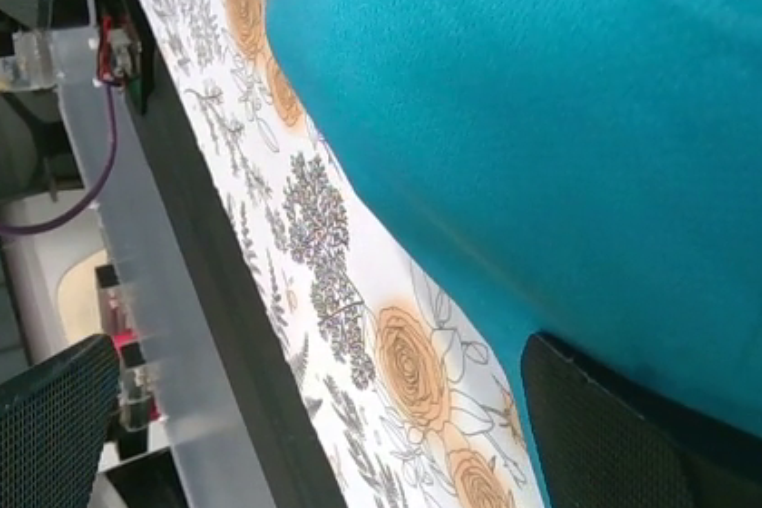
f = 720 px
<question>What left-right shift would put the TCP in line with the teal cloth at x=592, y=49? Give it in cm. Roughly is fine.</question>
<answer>Right by 3 cm</answer>
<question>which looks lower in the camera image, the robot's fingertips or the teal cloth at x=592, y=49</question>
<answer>The robot's fingertips</answer>
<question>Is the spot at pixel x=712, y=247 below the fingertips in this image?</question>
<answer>No</answer>
